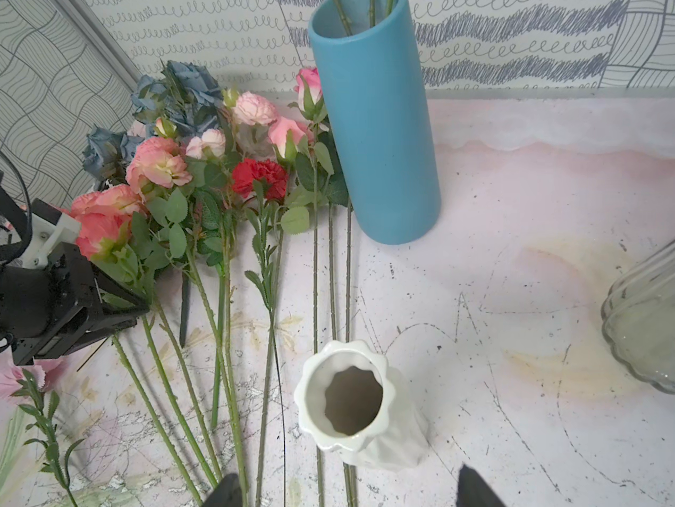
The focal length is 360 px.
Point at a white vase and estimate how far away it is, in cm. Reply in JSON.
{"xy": [337, 392], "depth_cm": 19.7}
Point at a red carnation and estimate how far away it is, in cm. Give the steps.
Location: (266, 171)
Opposite edges: (232, 177), (286, 180)
Size in the image = √((286 - 232)² + (180 - 177)²) = 54 px
Actual size ≈ 6.8 cm
Distance from the camera = focal length · actual size / size in the image = 360 · 6.8 / 54 = 45.3 cm
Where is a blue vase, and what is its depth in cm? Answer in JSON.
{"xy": [369, 64], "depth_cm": 24.5}
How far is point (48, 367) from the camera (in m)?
0.459
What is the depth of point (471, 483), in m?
0.088
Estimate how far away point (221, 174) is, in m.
0.452
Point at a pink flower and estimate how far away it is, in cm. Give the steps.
Location: (252, 111)
Opposite edges: (235, 104), (275, 119)
Size in the image = √((275 - 235)² + (119 - 104)²) = 43 px
Actual size ≈ 5.4 cm
Distance from the camera = focal length · actual size / size in the image = 360 · 5.4 / 43 = 45.2 cm
